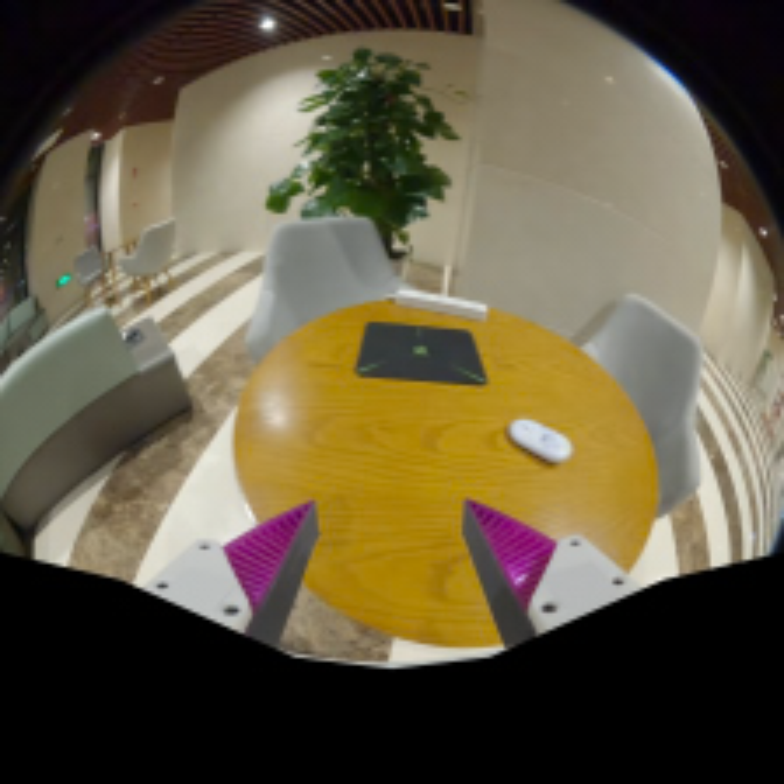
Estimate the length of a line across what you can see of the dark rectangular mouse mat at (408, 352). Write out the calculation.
Actual size ≈ 24.4 cm
Edges: (360, 348), (479, 359)
Size in pixels = √((479 − 360)² + (359 − 348)²) = 120 px
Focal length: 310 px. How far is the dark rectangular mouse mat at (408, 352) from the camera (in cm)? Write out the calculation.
Depth = focal length × actual size / size in pixels = 310 × 24.4 / 120 = 63.0 cm
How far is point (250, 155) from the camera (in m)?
2.834
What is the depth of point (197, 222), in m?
3.561
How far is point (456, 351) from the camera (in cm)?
62.9
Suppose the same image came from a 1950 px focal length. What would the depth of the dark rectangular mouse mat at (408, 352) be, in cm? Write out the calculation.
Depth = focal length × actual size / size in pixels = 1950 × 24.4 / 120 = 396.5 cm
